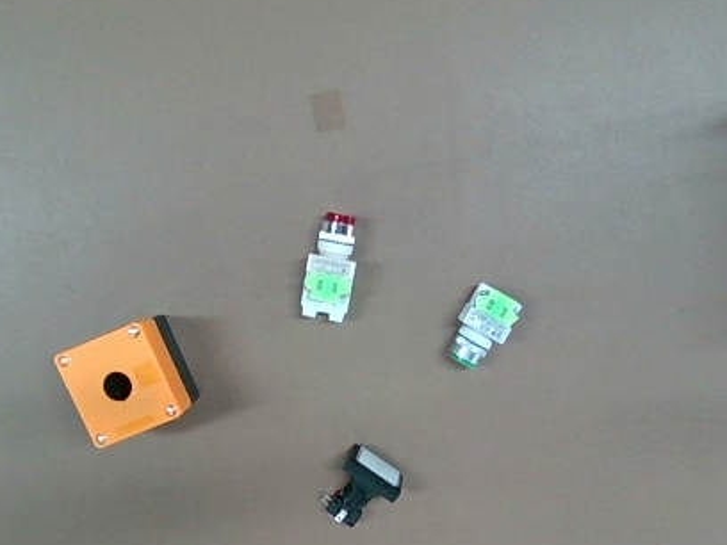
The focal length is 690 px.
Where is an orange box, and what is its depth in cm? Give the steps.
Location: (129, 380)
Edges: (76, 404), (182, 358)
Size in the image = √((182 - 76)² + (404 - 358)²) = 116 px
Real size ≈ 8.6 cm
Depth = focal length · real size / size in the image = 690 · 8.6 / 116 = 51.2 cm
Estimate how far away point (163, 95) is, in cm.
53.6
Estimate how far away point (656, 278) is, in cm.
55.9
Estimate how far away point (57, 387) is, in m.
0.573
